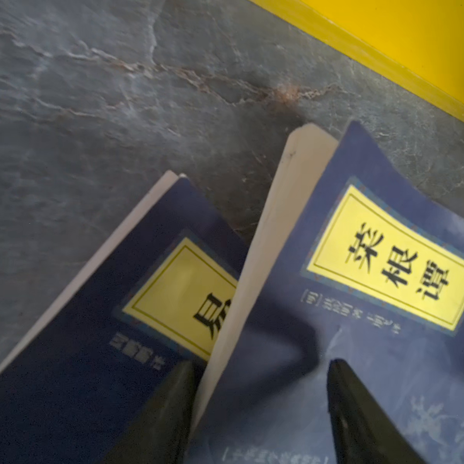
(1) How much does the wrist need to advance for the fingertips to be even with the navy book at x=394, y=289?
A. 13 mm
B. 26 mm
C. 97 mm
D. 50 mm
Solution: B
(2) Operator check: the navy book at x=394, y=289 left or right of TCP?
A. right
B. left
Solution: A
